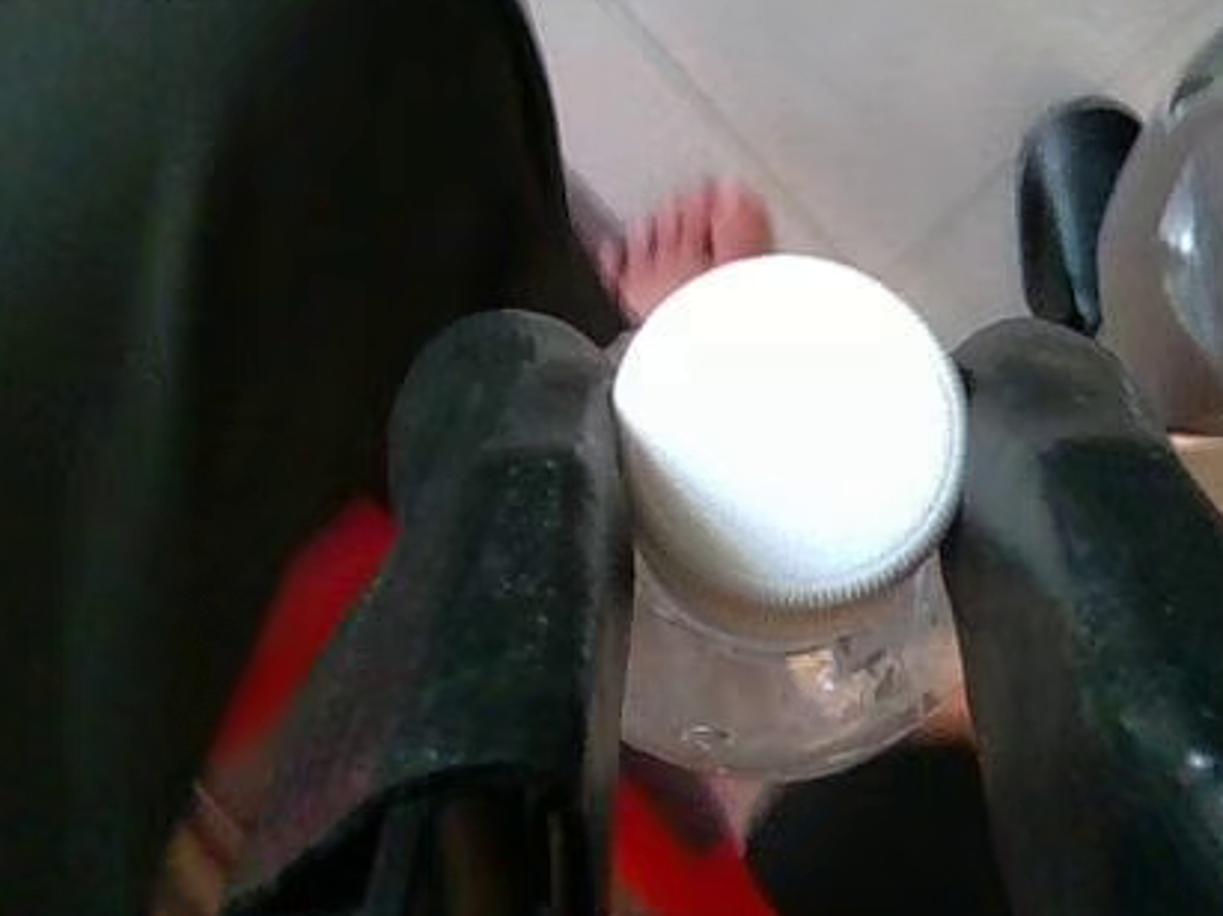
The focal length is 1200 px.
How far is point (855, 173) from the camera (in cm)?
64.5
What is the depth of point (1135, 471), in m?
0.072
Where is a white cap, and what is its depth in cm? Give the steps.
Position in the image: (787, 397)
Endpoints: (766, 257), (824, 636)
Span in pixels = √((824 - 766)² + (636 - 257)²) = 383 px
Real span ≈ 2.9 cm
Depth = focal length × real span / span in pixels = 1200 × 2.9 / 383 = 9.1 cm
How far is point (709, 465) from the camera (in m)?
0.087
